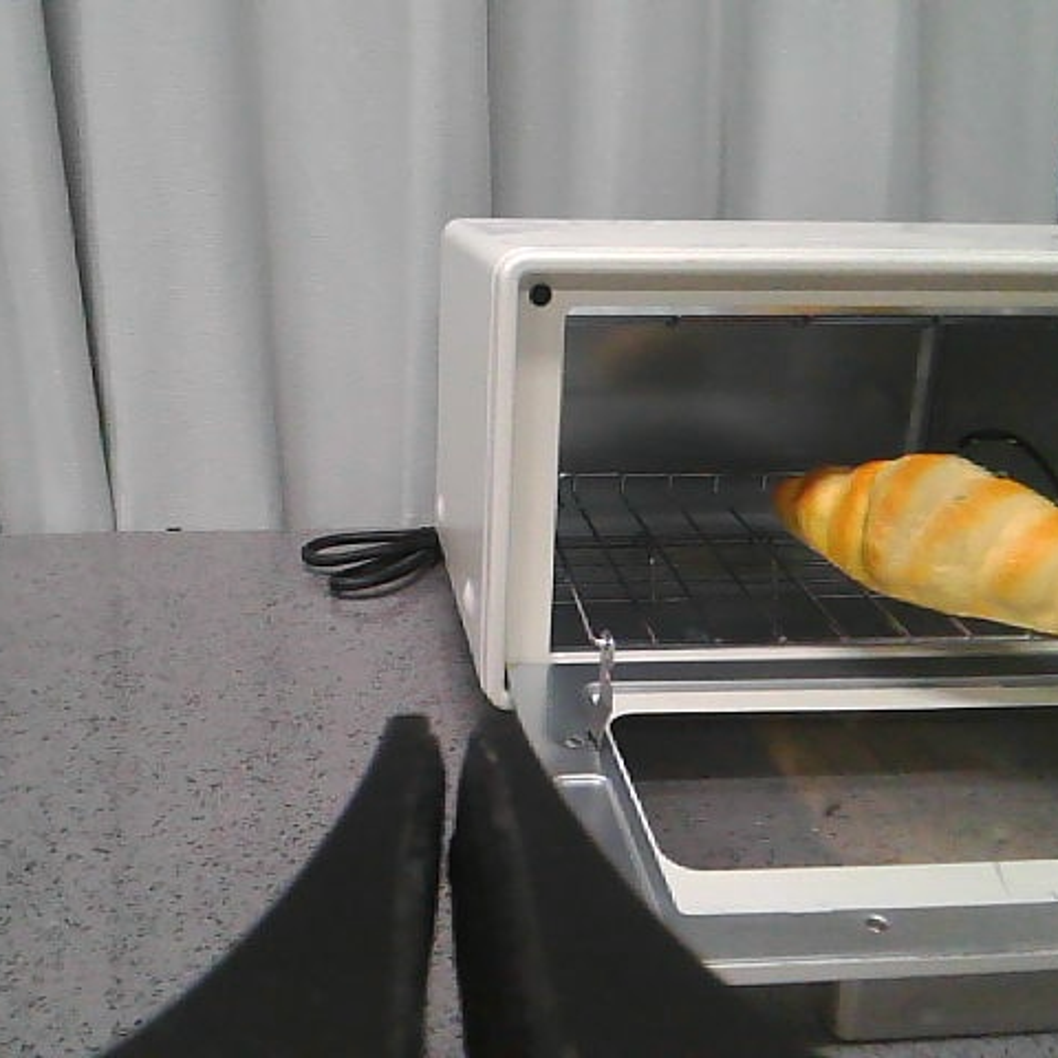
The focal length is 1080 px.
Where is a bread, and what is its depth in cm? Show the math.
Position in the image: (929, 530)
Endpoints: (953, 614), (992, 474)
Size in the image = sqrt((992 - 953)**2 + (614 - 474)**2) = 145 px
True size ~ 5.5 cm
Depth = focal length * true size / size in the image = 1080 * 5.5 / 145 = 41.0 cm
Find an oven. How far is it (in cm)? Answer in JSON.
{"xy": [880, 803], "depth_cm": 41.6}
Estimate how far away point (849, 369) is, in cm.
62.4
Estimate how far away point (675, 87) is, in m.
0.67
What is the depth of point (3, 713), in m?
0.47
